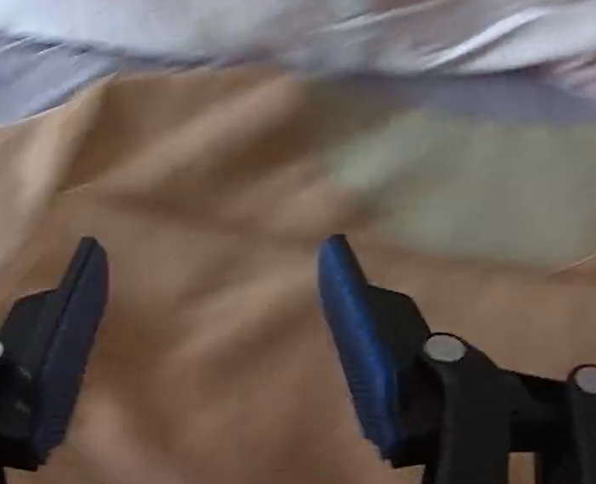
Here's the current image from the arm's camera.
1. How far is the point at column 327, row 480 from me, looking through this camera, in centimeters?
14.7 centimeters
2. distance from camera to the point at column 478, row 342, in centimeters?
16.5 centimeters
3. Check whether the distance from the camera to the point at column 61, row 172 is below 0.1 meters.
No
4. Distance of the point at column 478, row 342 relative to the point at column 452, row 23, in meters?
0.124 meters
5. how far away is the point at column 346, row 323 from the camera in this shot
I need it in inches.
3.9 inches
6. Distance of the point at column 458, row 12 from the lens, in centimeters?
19.0 centimeters
